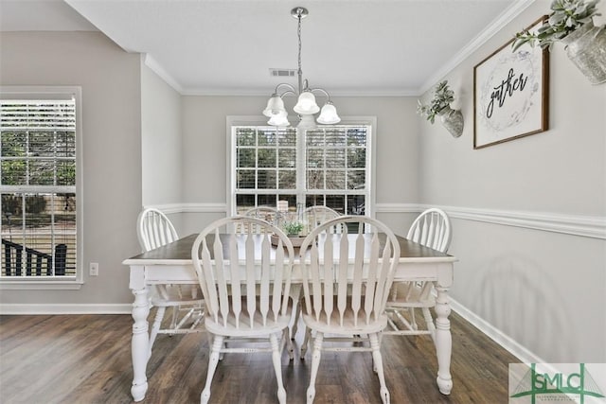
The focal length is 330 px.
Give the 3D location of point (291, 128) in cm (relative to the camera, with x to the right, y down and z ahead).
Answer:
(-14, -89, 394)

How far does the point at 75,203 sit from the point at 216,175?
1.47m

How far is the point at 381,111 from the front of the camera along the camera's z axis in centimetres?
394

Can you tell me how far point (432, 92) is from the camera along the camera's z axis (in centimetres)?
353

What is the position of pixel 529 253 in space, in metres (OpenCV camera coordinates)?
(1.40, 0.32, 2.02)

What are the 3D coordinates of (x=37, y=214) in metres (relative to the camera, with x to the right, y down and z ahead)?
(-2.38, 0.11, 2.94)

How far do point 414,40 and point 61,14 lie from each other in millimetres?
2824

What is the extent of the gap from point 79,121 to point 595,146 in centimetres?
365

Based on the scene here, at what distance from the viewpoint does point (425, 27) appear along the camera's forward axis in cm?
244

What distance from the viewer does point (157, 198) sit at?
3.24m

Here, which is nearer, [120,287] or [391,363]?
[391,363]

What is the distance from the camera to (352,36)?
8.40ft

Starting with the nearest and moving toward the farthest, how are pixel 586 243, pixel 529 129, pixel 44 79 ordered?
pixel 586 243
pixel 529 129
pixel 44 79

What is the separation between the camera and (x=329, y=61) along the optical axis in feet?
10.0

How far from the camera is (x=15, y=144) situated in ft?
9.61

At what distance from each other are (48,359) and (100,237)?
1082 mm

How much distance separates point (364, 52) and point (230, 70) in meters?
1.33

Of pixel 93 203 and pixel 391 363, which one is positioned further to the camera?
pixel 93 203

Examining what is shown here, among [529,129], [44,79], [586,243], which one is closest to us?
[586,243]

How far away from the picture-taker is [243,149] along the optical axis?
13.2 feet

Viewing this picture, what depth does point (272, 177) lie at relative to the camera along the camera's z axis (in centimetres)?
402

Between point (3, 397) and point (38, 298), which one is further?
point (38, 298)

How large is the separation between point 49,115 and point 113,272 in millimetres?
1501
